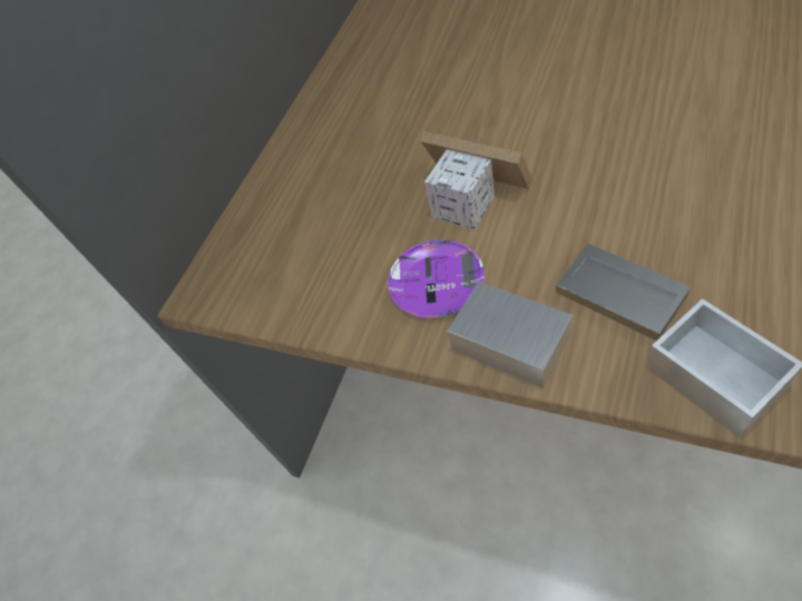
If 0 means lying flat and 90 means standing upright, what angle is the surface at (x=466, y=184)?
1 degree
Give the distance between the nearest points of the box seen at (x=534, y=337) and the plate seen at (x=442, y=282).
0.5 centimeters
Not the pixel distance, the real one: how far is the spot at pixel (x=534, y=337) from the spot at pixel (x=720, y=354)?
22.2 centimeters
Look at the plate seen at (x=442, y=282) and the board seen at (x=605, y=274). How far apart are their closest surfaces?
9.9 centimeters
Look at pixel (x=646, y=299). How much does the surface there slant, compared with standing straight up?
90 degrees
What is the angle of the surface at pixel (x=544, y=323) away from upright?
90 degrees
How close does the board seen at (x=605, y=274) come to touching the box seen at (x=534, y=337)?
4.9 centimeters
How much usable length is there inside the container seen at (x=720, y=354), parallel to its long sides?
11.4 centimeters
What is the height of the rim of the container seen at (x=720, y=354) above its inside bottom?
4.6 centimeters
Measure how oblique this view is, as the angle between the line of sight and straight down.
37 degrees
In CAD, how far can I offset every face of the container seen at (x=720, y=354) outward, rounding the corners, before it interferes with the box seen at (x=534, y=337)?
9.8 centimeters
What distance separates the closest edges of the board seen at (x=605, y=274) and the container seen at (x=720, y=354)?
1.3 centimeters
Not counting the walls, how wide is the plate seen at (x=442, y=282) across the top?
13.1 centimeters
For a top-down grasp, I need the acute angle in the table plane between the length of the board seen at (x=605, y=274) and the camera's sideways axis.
39 degrees
